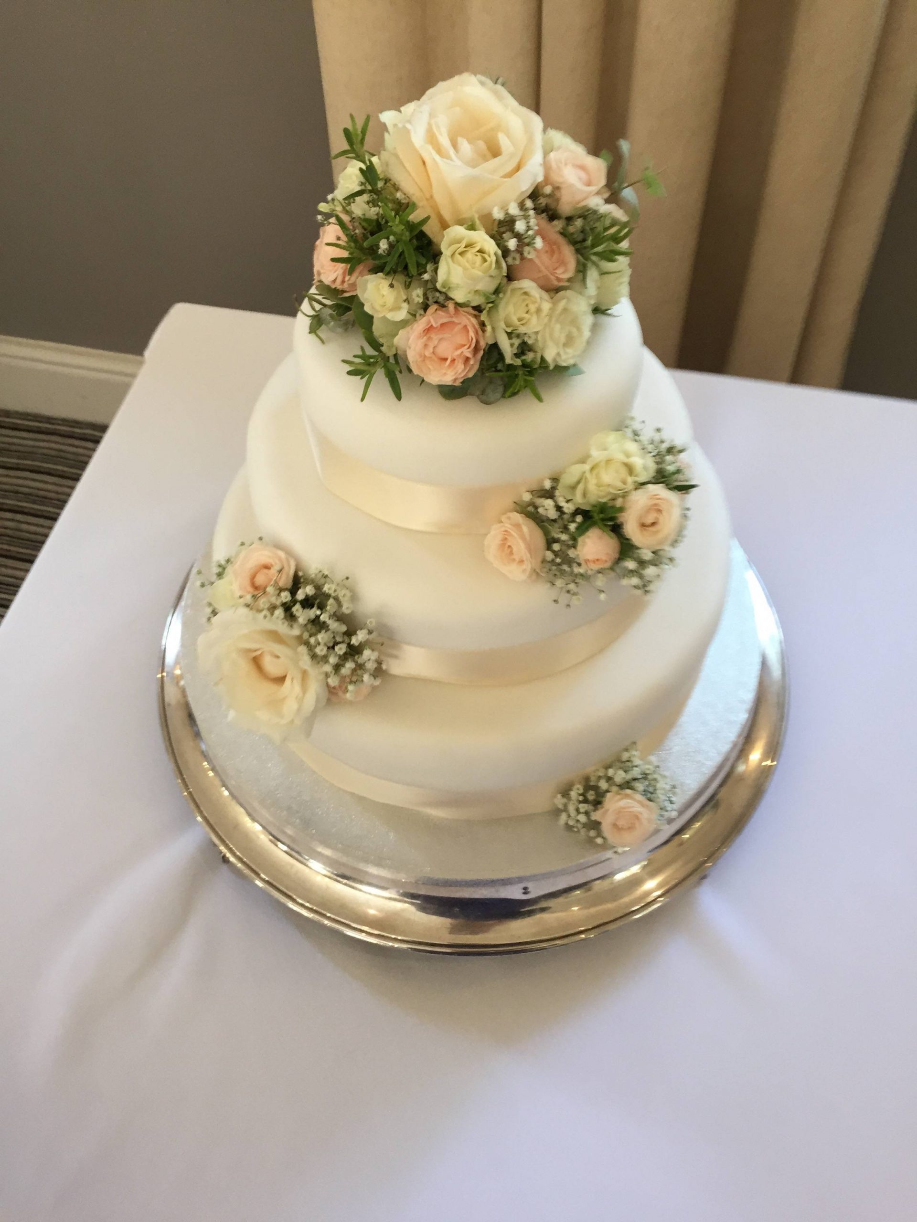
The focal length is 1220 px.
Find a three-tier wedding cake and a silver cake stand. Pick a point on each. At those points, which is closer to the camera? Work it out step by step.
Three-tier wedding cake: pixel (474, 490), depth ~ 61.3 cm
Silver cake stand: pixel (477, 858), depth ~ 69.3 cm
Depths: 61.3 < 69.3
Answer: three-tier wedding cake
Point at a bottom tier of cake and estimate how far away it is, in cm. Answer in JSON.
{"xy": [522, 716], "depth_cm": 64.9}
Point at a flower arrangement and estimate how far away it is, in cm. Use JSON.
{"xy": [471, 243], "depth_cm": 55.8}
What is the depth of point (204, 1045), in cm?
68.3
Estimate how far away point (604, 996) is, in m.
0.698
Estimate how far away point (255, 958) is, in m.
0.714
